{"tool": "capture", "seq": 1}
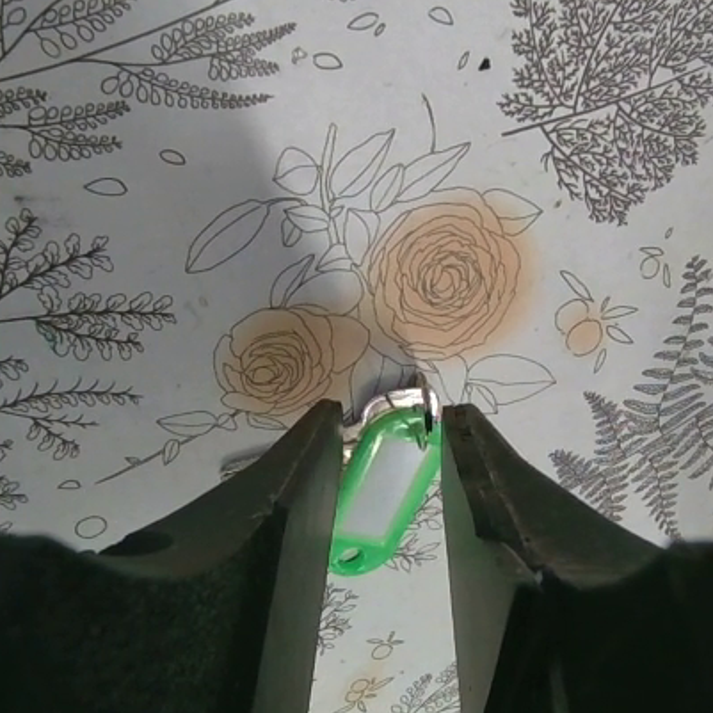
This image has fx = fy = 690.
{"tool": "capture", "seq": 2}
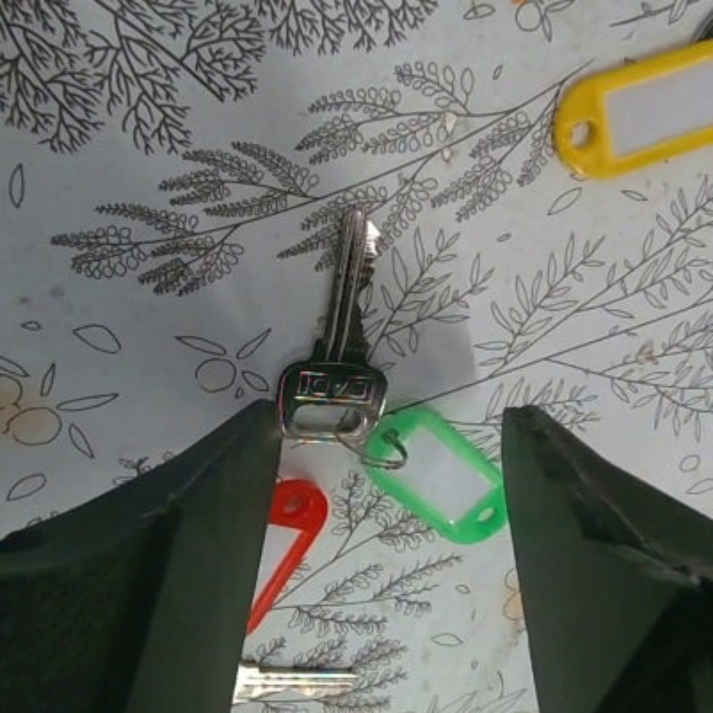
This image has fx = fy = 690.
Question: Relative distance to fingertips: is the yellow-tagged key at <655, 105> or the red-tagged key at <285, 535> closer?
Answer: the red-tagged key

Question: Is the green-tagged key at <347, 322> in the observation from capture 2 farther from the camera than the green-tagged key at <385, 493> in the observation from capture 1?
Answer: no

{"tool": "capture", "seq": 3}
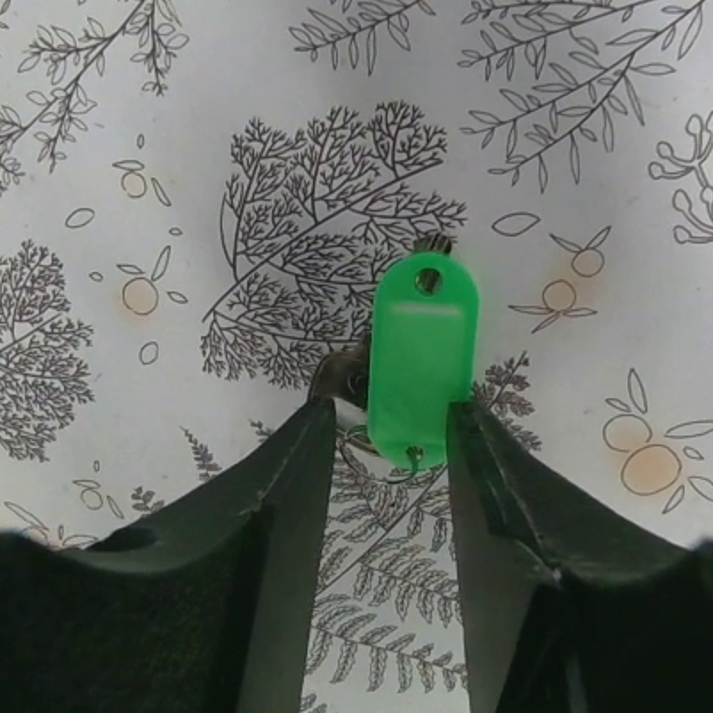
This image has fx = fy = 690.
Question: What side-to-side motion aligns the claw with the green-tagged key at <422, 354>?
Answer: right 0.008 m

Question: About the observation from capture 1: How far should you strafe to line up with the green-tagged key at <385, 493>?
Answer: left 0.001 m

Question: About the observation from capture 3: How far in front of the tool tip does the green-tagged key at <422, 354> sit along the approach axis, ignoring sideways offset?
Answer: 0.007 m

